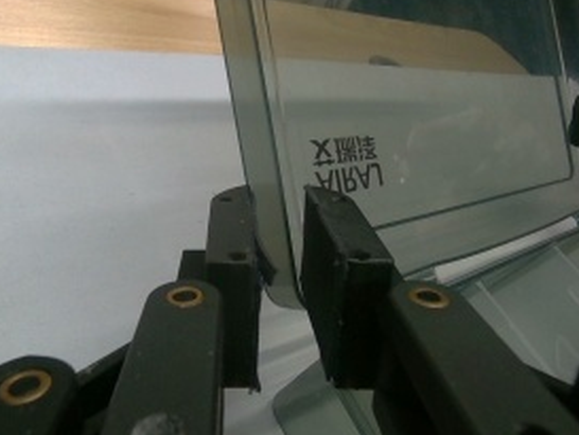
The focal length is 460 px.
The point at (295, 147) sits 0.135 metres from the camera.
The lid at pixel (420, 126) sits 0.177 metres from the camera.
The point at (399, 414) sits 0.073 metres from the camera.
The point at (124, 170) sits 0.146 metres from the camera.
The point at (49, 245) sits 0.118 metres from the camera.
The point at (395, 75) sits 0.174 metres from the camera.
